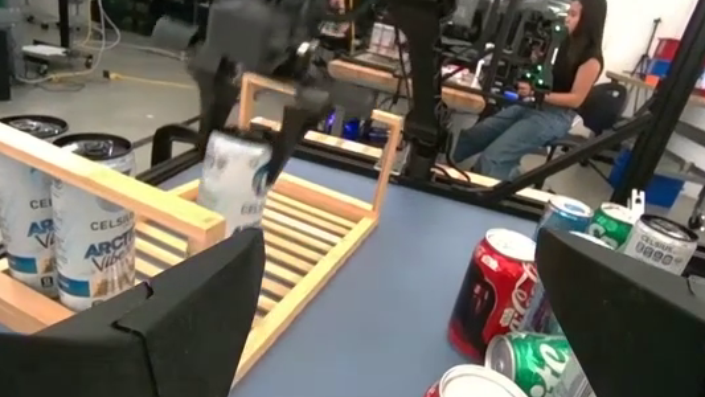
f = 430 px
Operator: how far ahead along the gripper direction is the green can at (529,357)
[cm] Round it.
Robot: 20 centimeters
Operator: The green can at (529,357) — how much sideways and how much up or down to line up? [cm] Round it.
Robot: 14 centimeters to the right / 22 centimeters down
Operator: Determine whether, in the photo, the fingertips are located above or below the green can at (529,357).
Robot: above
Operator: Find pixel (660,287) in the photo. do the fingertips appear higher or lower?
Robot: higher
